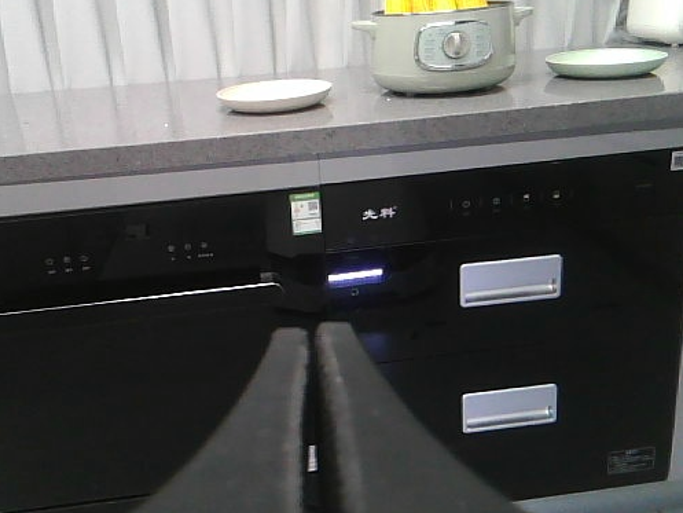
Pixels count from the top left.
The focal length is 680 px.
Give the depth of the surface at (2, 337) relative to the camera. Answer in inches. 39.5 in
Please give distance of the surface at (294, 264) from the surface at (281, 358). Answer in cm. 93.5 cm
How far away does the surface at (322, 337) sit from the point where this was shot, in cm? 11.4 cm
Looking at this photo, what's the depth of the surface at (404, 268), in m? 1.067 m
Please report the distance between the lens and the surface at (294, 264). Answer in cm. 103.7 cm
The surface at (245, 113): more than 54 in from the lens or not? no
